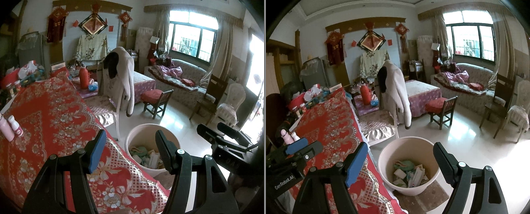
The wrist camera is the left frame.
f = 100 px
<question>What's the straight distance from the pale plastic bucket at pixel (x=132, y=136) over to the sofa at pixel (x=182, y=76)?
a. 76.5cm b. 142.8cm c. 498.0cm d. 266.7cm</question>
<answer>d</answer>
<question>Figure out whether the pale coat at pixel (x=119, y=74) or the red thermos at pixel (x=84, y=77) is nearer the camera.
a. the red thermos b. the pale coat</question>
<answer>b</answer>
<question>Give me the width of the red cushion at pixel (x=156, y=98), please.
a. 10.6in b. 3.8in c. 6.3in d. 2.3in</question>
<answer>a</answer>
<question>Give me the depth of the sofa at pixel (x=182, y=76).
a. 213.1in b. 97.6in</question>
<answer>b</answer>
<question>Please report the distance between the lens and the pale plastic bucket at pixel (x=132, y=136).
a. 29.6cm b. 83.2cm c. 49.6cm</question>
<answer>c</answer>
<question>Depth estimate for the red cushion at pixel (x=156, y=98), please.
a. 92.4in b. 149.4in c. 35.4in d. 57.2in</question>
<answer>d</answer>
